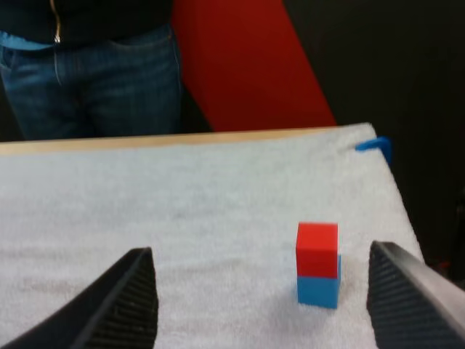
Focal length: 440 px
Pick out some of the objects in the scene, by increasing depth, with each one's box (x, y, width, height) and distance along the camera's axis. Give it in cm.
1. red cube: [296, 222, 42, 56], 42.0 cm
2. blue cube: [297, 255, 44, 54], 44.1 cm
3. blue clamp: [355, 137, 37, 28], 68.9 cm

